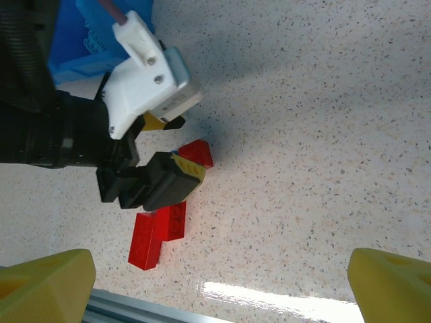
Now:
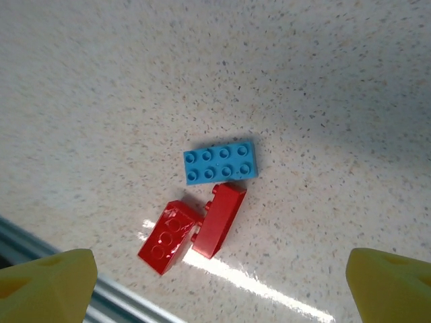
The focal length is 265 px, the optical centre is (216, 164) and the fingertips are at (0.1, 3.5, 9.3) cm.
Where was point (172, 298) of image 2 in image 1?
[165, 292]
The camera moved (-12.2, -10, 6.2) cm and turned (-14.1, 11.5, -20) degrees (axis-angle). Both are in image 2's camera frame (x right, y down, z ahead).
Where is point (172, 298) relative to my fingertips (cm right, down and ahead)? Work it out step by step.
In image 1: (165, 292)
Lens distortion: small
Without the rotation = (165, 292) rotated by (14.1, -11.5, 20) degrees = (83, 193)
Disparity in y = 193 - 298 = -105 px
Pixels from centre = 193 - 164 = 29 px
Depth = (focal length · move down - pixels from centre · move ahead) / disparity = (265 · (-10) - 29 · 6.2) / (-105) = (-2650 - 179.8) / (-105) = -2829.8 / (-105) = 27.0 cm
Right of the camera = (x - centre x) · depth / focal length = (172 - 216) · 27.0 / 265 = -4.5 cm
Down from the camera = (y - centre y) · depth / focal length = (298 - 164) · 27.0 / 265 = 13.7 cm
From the fingertips = (right, down, depth) - fingertips = (-4.5, 13.7, 27.0) - (0.1, 3.5, 9.3) = (-4.6, 10.2, 17.7) cm
Would the fingertips close on that exact spot? no
